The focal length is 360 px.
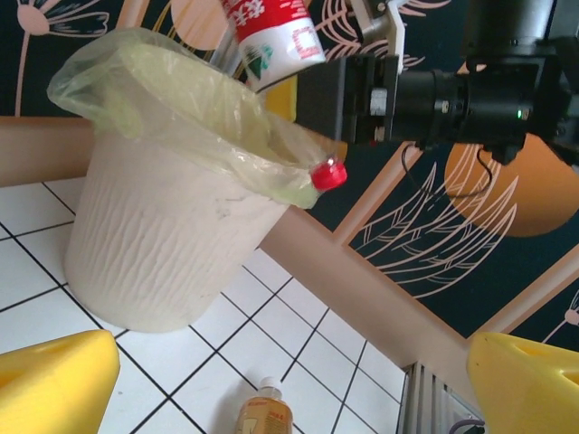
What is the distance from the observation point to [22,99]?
486 mm

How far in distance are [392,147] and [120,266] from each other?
1.747 feet

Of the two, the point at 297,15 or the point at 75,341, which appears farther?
the point at 297,15

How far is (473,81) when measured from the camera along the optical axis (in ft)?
0.88

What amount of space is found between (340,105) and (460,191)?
0.51m

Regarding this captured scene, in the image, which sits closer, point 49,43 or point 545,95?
point 545,95

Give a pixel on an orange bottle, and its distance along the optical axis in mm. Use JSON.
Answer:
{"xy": [264, 414], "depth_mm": 404}

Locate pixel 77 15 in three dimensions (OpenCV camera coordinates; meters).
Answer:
(-0.281, -0.271, 0.472)

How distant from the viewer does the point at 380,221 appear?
2.445 ft

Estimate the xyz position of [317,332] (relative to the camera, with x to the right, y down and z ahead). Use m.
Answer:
(0.055, 0.212, 0.668)

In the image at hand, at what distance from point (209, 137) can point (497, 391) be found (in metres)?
0.28

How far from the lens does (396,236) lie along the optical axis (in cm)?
74.0

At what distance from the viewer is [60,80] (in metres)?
0.34

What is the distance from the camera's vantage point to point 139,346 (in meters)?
0.45

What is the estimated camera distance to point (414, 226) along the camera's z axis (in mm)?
721

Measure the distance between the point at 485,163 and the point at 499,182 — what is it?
43mm

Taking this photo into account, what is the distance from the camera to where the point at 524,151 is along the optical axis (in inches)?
24.33

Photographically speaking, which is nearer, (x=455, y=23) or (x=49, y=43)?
(x=49, y=43)
